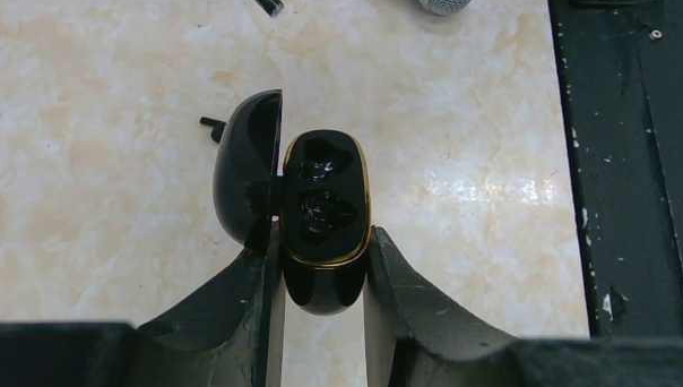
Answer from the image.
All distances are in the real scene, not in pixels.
From the point at column 399, row 105, how far is the point at column 338, row 80?
Answer:
Around 5.4 cm.
I'd like the distance from the camera to the point at column 60, row 46.
Answer:
Roughly 40.7 cm from the viewpoint.
Tell me the distance from the camera to the point at column 404, row 136.
Answer:
It's about 38.7 cm away.
Which is nearest the camera out of the point at column 248, row 273 and the point at column 94, row 112?
Answer:
It looks like the point at column 248, row 273 is nearer.
Is it the case that the point at column 338, row 80 lies farther from the camera than the point at column 107, row 290? (Y/N)
Answer:
Y
